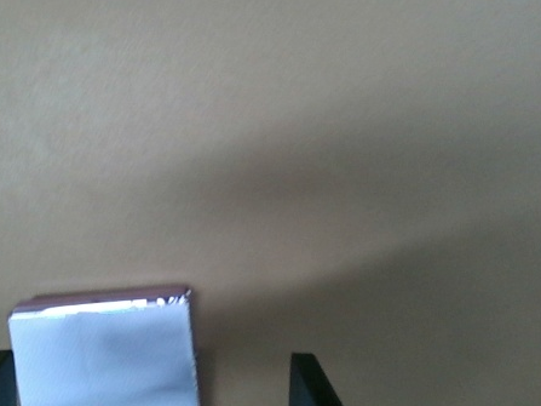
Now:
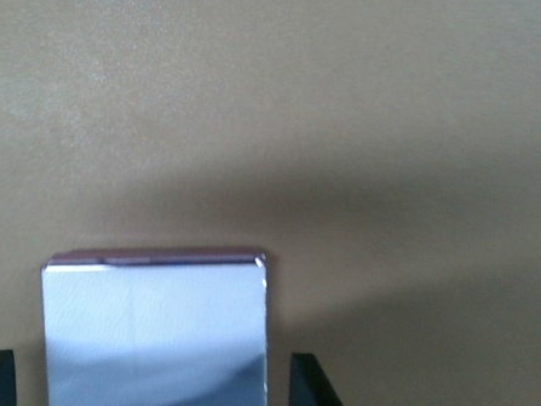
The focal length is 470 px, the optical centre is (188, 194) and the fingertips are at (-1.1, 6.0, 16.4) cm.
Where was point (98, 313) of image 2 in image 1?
[56, 349]
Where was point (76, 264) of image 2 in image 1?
[36, 311]
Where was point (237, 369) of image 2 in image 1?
[172, 386]
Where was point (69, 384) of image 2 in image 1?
out of view
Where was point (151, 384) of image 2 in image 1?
[104, 403]
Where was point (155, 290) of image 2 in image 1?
[100, 328]
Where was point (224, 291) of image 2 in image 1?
[156, 326]
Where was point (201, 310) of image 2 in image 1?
[138, 342]
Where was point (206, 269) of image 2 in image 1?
[139, 309]
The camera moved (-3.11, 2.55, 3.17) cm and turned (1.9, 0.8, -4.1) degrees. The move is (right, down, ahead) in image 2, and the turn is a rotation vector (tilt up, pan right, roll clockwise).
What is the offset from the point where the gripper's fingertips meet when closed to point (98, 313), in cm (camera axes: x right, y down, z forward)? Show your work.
Match in image 1: (56, 349)
Lens distortion: small
Without the rotation = (56, 349) rotated by (-1.9, -0.8, 4.1) degrees = (36, 357)
Disparity in x = 36 - 98 = -62 px
Pixels from centre = 36 - 188 = -152 px
Depth = (focal length * move right - pixels from centre * move ahead) / disparity = (470 * (-3.11) - (-152) * 3.17) / (-62) = (-1461.7 - (-481.84)) / (-62) = -979.86 / (-62) = 15.8 cm
Right of the camera = (x - centre x) * depth / focal length = (98 - 188) * 15.8 / 470 = -3.0 cm
Down from the camera = (y - centre y) * depth / focal length = (313 - 194) * 15.8 / 470 = 4.0 cm
Offset = (right, down, depth) - fingertips = (-3.0, 4.0, 15.8) - (-1.1, 6.0, 16.4) = (-1.9, -2.0, -0.6) cm
Would closing now pinch that exact spot? no
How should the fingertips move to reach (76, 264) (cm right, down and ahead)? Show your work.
Match in image 1: (36, 311)
Lens distortion: small
Without the rotation = (36, 311) rotated by (-1.9, -0.8, 4.1) degrees = (19, 317)
Disparity in x = 19 - 76 = -57 px
Pixels from centre = 19 - 188 = -169 px
Depth = (focal length * move right - pixels from centre * move ahead) / disparity = (470 * (-3.11) - (-169) * 3.17) / (-57) = (-1461.7 - (-535.73)) / (-57) = -925.97 / (-57) = 16.2 cm
Right of the camera = (x - centre x) * depth / focal length = (76 - 188) * 16.2 / 470 = -3.9 cm
Down from the camera = (y - centre y) * depth / focal length = (264 - 194) * 16.2 / 470 = 2.4 cm
Offset = (right, down, depth) - fingertips = (-3.9, 2.4, 16.2) - (-1.1, 6.0, 16.4) = (-2.8, -3.6, -0.2) cm
Would closing now pinch that exact spot? no
